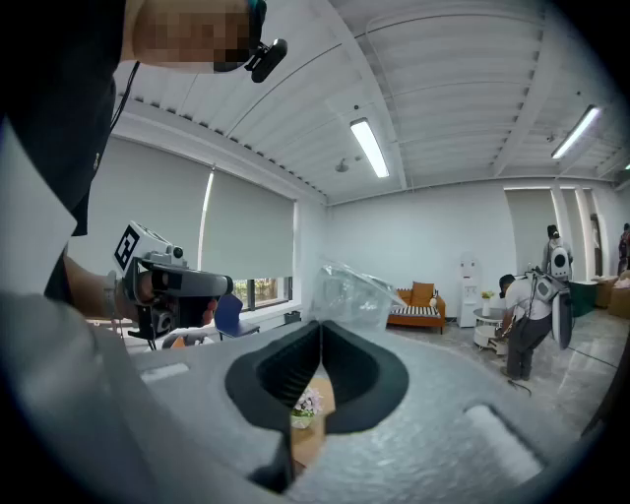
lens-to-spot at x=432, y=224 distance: 2.60 m
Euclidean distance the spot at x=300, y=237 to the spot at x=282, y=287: 1.15 m
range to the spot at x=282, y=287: 3.07 m
